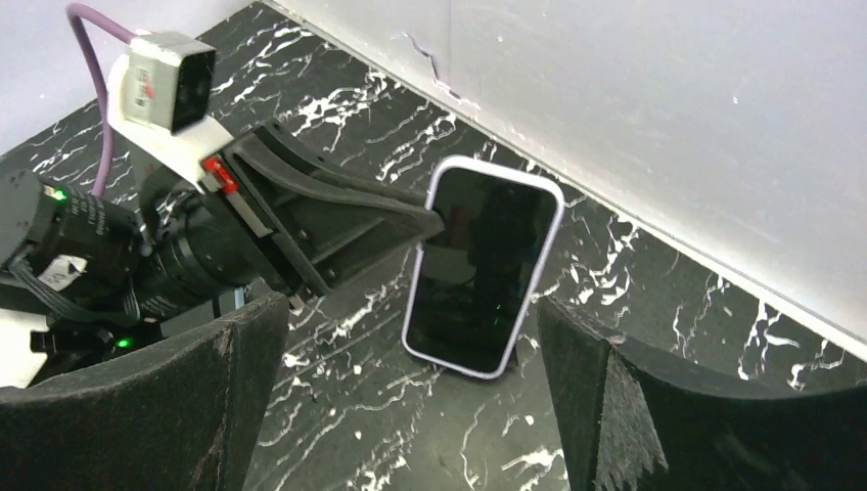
**Is the phone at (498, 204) positioned less than 200 millimetres from the arm's fingertips?**
Yes.

